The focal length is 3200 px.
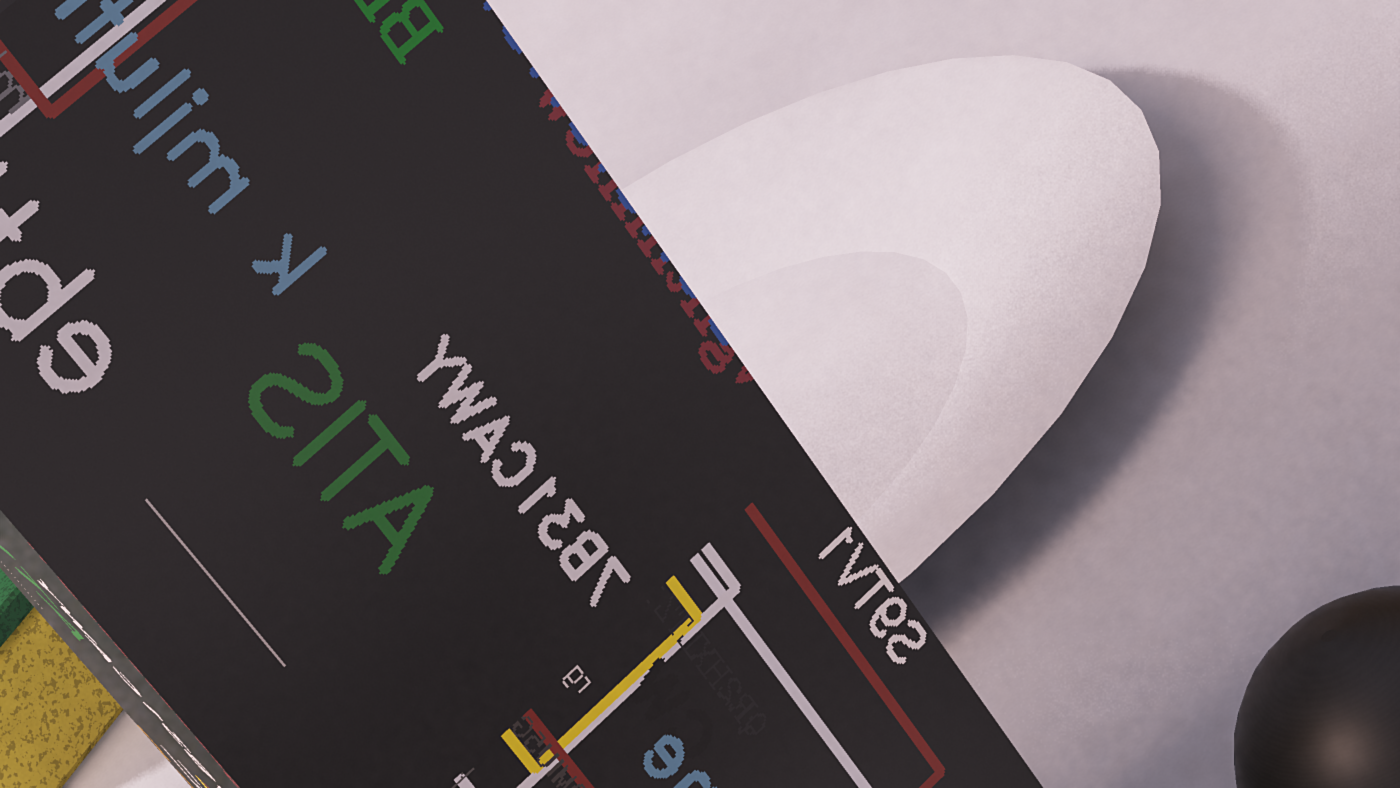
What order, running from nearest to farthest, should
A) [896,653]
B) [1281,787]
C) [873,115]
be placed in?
[896,653], [1281,787], [873,115]

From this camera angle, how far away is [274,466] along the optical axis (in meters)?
0.329

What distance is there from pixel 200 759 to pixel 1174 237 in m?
0.285

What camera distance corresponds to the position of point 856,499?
56.9cm

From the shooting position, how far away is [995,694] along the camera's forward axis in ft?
1.657

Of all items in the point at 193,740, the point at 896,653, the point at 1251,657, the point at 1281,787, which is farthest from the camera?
the point at 1251,657

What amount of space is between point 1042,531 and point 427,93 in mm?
229

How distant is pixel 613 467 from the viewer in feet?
1.138

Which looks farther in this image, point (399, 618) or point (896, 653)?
point (896, 653)

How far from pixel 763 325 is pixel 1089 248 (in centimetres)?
9.3

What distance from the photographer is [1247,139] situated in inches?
23.67

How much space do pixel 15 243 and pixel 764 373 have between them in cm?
32.6

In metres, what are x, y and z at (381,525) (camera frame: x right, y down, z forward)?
(-0.033, 0.014, 0.335)

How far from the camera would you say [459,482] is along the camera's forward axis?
339 mm

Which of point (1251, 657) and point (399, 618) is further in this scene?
point (1251, 657)

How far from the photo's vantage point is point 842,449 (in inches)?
23.09

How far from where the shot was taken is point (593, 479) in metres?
0.346

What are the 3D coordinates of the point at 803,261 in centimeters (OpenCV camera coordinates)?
(2.1, -2.7, 65.8)

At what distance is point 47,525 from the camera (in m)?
0.319

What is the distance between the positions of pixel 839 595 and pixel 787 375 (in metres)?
0.261

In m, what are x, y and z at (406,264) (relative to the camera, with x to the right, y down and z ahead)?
(-0.030, -0.013, 0.332)

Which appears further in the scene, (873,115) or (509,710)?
(873,115)

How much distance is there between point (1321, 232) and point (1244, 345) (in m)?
0.030
